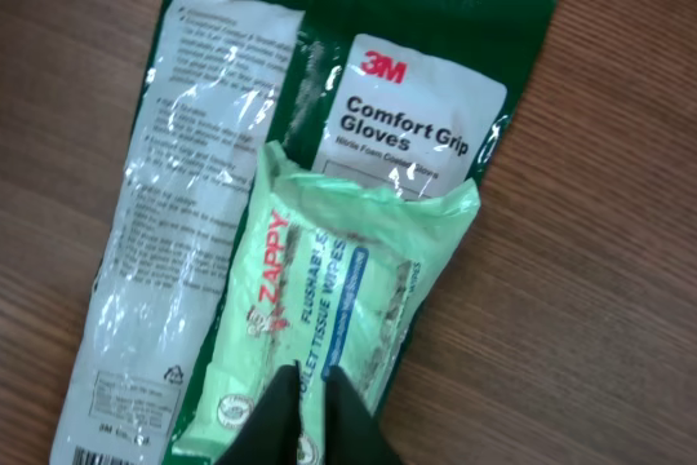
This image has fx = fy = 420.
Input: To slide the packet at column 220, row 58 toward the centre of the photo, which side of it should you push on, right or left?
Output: left
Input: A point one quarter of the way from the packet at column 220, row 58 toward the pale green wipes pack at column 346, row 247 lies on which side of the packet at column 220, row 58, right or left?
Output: right
